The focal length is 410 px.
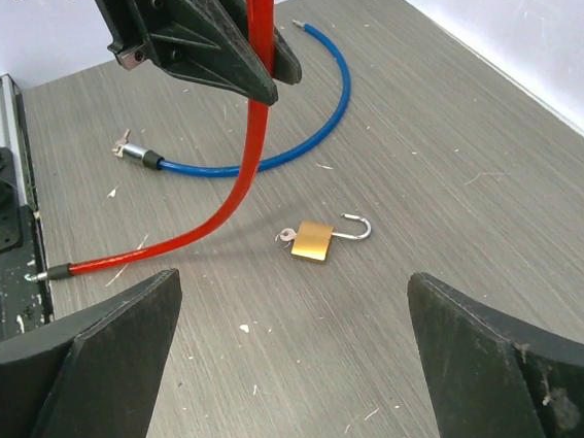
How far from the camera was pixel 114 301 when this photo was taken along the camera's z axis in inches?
4.32

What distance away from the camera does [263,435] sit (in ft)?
1.22

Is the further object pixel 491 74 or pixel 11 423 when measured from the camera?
pixel 491 74

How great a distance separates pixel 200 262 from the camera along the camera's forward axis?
484 mm

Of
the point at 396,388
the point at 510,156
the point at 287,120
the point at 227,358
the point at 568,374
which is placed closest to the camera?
the point at 568,374

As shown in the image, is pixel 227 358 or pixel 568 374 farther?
pixel 227 358

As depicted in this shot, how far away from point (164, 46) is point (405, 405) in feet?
1.17

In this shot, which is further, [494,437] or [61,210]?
[61,210]

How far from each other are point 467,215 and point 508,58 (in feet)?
1.02

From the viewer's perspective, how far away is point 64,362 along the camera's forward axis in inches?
3.04

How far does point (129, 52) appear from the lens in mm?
235

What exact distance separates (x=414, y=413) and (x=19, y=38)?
0.85 metres

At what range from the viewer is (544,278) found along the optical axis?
0.43 meters

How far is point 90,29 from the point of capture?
758 mm

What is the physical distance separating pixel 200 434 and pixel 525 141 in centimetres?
53.6

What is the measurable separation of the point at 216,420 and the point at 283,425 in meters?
0.07

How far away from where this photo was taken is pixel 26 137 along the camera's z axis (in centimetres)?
65.5

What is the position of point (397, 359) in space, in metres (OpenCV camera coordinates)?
(0.105, 0.140, 0.398)

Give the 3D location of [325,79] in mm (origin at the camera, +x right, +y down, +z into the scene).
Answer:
(55, -223, 656)

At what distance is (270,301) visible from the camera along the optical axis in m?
0.45

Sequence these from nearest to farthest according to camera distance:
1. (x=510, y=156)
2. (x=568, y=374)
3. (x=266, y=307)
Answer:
(x=568, y=374) → (x=266, y=307) → (x=510, y=156)

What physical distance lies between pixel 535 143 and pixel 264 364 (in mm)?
456

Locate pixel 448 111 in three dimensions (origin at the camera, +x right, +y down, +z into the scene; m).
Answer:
(0.229, -0.156, 0.590)
